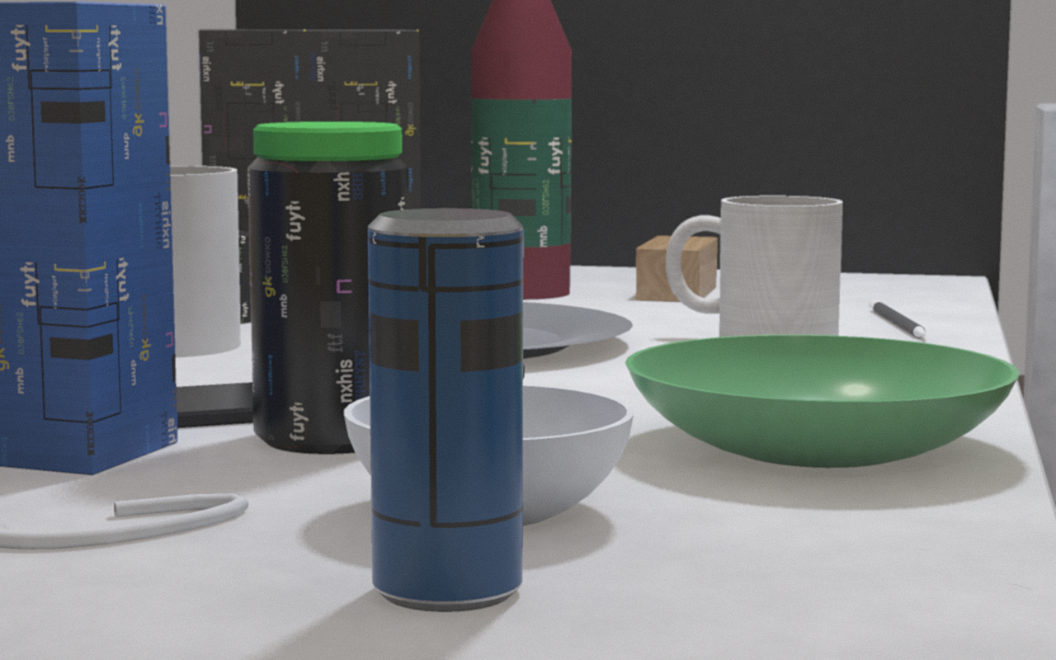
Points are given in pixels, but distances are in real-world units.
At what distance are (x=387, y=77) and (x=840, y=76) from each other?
40.5 cm

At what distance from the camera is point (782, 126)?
1.556 metres

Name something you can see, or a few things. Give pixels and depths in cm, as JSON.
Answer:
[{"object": "mug", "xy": [769, 266], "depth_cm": 115.8}, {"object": "pen", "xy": [898, 318], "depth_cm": 126.1}]

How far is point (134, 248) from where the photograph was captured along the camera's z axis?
85.2cm

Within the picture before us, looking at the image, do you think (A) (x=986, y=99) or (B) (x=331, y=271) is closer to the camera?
(B) (x=331, y=271)

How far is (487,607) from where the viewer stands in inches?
25.13

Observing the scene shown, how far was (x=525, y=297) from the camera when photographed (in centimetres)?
139.7

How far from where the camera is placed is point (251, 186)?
2.859 ft

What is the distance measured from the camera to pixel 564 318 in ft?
4.054

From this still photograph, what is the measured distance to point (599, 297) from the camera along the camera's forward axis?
4.636ft

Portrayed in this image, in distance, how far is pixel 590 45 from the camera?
1578 mm

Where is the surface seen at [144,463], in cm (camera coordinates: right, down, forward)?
(-17.7, 6.1, 85.5)

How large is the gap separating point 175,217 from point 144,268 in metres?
0.272

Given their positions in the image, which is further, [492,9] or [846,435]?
[492,9]

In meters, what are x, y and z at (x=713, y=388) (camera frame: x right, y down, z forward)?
(0.094, 0.030, 0.943)

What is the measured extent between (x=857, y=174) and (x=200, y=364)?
0.658 meters

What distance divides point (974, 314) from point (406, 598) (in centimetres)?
79.0

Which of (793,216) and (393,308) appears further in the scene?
(793,216)
